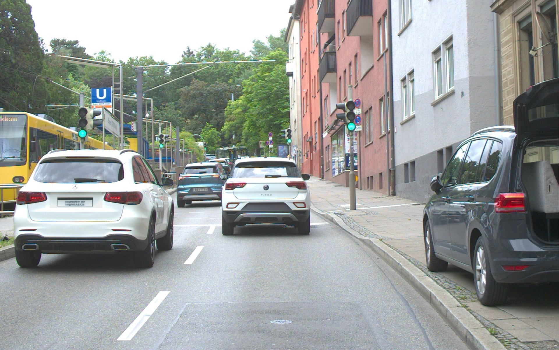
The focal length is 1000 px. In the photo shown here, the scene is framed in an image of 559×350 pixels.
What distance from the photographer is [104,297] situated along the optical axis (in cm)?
1126

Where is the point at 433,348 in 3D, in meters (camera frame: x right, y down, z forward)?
(1.30, 1.46, 8.29)

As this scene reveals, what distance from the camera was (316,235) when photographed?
1933cm

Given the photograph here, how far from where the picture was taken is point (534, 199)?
8595mm

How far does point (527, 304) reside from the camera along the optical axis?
929 centimetres

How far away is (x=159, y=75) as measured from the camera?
43.1m

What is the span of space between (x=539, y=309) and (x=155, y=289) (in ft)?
15.2

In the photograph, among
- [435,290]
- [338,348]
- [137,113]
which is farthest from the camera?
[137,113]

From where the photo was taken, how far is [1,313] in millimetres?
10110

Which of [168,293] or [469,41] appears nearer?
[168,293]

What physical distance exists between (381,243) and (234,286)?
4995mm

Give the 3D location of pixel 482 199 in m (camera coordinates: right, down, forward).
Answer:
(1.88, 0.26, 9.15)

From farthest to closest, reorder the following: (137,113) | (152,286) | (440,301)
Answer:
(137,113), (152,286), (440,301)

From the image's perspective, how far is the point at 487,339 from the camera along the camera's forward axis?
7927 mm

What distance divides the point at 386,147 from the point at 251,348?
93.1 feet

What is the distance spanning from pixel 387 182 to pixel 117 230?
24.3 metres

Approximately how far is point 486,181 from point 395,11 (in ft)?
82.8

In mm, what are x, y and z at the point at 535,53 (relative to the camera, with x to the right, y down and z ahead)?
(4659, -2112, 17997)

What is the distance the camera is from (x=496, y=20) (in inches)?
866

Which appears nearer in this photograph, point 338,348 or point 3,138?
point 338,348

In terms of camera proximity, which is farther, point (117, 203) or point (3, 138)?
point (3, 138)

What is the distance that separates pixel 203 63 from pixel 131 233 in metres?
30.3

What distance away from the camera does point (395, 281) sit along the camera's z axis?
1279cm
